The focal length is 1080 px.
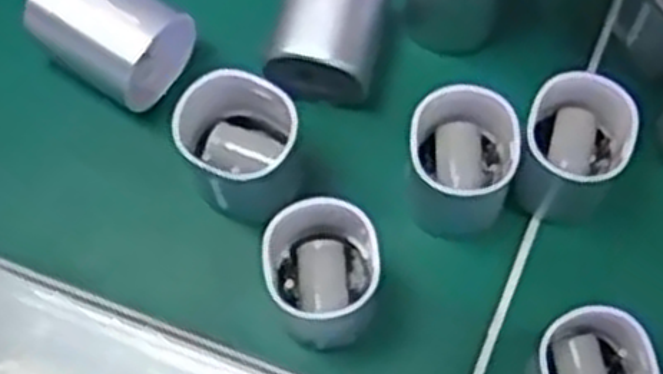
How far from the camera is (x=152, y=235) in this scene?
313mm

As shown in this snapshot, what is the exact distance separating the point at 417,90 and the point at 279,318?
0.079m

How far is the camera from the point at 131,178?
1.051 ft

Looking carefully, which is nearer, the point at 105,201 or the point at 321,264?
the point at 321,264

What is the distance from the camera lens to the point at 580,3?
32.7 centimetres

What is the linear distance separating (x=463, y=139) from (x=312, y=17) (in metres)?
0.053

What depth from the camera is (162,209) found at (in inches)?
12.44

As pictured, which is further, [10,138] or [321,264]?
[10,138]

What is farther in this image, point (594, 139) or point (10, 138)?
point (10, 138)

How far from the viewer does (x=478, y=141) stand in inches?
11.48

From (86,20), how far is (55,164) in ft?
0.154

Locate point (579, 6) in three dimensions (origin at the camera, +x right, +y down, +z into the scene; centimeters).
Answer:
(7.6, -5.5, 32.7)

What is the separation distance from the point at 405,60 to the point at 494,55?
2.7 cm

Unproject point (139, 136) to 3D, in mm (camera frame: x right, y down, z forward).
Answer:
(-55, -14, 323)

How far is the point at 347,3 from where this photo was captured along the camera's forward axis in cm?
30.3

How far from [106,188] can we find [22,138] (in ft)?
0.096

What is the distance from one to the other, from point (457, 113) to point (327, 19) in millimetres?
44

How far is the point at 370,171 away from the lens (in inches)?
12.18

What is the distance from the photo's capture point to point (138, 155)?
1.057 feet

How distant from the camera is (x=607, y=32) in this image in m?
0.324

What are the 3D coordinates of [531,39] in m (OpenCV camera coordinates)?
(0.060, -0.044, 0.323)
